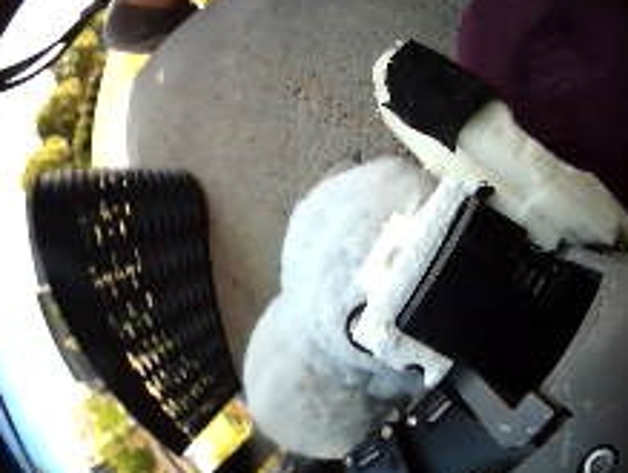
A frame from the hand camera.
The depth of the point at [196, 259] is 19.2 centimeters.
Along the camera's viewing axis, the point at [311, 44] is 11.1 centimeters out.
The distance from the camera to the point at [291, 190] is 13.9 centimeters.
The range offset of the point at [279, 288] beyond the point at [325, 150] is 4.4 centimeters.
